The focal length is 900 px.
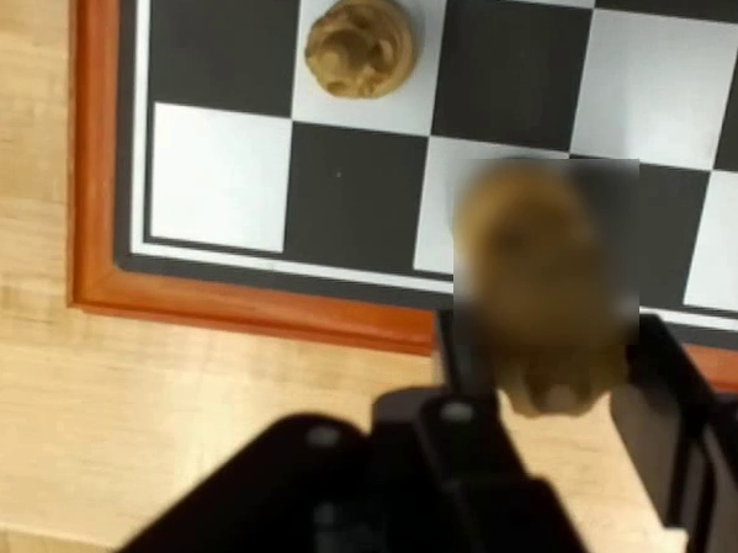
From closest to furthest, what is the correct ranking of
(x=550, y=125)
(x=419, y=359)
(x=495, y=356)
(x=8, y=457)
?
(x=495, y=356) < (x=550, y=125) < (x=419, y=359) < (x=8, y=457)

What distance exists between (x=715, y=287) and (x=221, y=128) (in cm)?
14.9

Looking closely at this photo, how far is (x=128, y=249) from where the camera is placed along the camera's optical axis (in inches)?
10.80

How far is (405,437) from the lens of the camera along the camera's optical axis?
12.6 centimetres

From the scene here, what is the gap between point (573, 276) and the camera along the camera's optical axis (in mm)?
164

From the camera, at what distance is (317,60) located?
7.73 inches

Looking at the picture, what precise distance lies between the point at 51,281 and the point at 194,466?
79mm

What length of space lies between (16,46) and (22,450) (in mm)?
140

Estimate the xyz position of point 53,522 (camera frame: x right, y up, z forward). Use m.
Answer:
(-0.114, -0.089, 0.331)

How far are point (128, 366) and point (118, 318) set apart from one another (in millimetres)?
17

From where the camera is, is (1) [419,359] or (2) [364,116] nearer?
(2) [364,116]

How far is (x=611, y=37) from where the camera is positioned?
0.791 feet

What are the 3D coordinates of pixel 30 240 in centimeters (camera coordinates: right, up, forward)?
(-11.1, 1.2, 30.0)

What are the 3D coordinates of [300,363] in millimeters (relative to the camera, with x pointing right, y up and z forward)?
(-23, -29, 298)

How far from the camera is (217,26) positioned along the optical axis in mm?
254

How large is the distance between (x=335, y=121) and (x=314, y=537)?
6.44 inches

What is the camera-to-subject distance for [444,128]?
0.254m

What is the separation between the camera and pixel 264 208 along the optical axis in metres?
0.266

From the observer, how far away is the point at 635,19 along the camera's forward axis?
0.239 meters

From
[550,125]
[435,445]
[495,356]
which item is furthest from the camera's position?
[550,125]

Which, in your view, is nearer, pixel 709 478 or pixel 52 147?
pixel 709 478

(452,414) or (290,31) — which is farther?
(290,31)

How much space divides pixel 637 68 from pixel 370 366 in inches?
4.85
